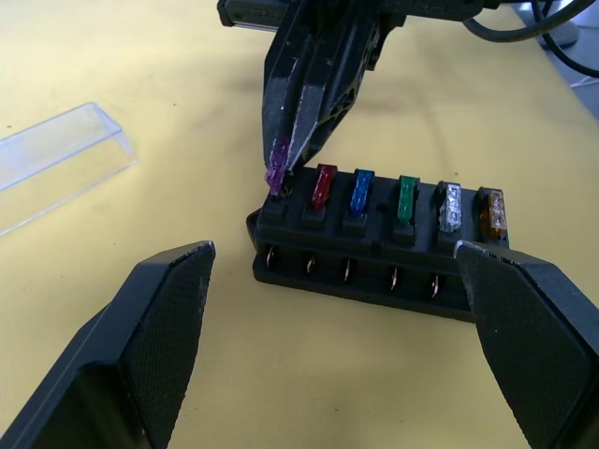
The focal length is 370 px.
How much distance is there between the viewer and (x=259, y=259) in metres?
0.149

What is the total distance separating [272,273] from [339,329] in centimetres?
3.3

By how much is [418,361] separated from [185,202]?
0.123 meters

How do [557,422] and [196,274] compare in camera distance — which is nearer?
[557,422]

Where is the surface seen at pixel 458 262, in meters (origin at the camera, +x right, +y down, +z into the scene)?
(0.045, 0.011, 0.103)

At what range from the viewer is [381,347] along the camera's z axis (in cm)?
13.6

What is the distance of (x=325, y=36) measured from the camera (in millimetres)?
127

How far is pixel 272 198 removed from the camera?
13.5 centimetres

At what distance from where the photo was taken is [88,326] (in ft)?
0.208

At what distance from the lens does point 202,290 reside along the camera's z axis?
9.4 cm

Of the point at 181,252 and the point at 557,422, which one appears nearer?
the point at 557,422

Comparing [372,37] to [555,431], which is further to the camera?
[372,37]

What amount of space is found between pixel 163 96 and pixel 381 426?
21.7 centimetres

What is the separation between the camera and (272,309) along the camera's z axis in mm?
146

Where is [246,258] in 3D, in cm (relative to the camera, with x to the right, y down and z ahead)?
(-2.3, 1.5, 16.0)

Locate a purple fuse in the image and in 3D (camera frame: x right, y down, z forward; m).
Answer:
(277, 173), at (-0.007, -0.017, 0.128)

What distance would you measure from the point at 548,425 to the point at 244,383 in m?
0.089

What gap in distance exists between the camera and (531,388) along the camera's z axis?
7.0 cm
